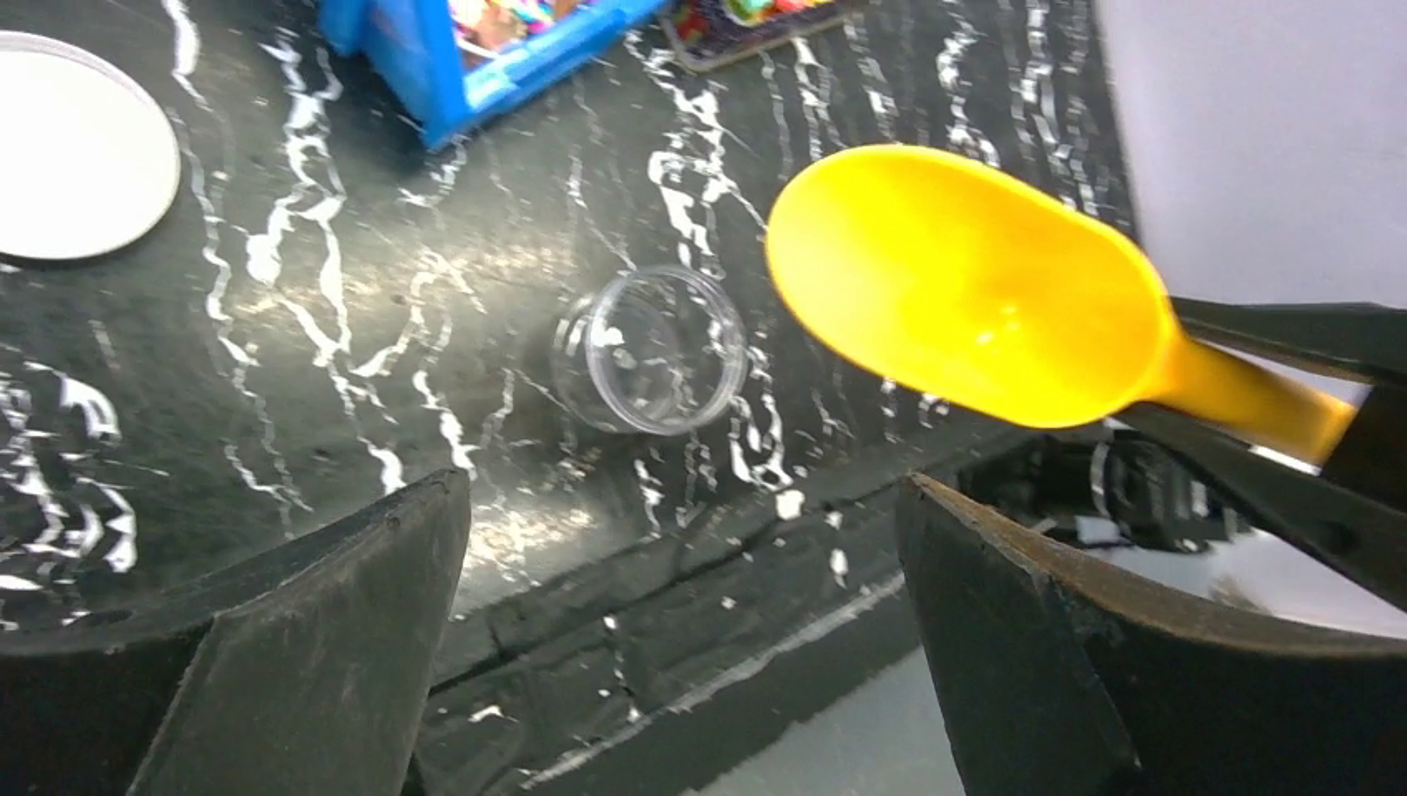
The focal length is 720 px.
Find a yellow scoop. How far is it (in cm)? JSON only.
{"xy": [964, 286], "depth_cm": 20.5}
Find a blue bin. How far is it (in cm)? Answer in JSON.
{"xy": [564, 48], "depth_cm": 33.6}
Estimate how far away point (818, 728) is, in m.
0.46
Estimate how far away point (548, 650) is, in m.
0.38
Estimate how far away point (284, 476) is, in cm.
31.5
